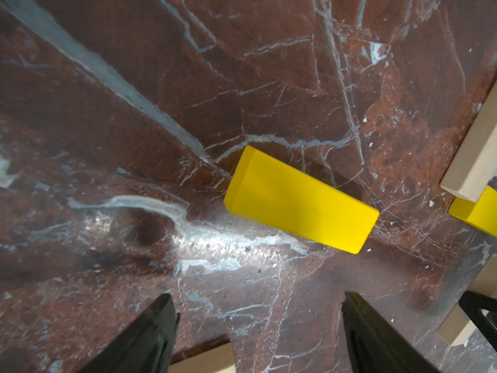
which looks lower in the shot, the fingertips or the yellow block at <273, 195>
The fingertips
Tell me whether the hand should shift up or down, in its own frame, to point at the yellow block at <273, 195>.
Up
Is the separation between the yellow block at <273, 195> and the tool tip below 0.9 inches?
No
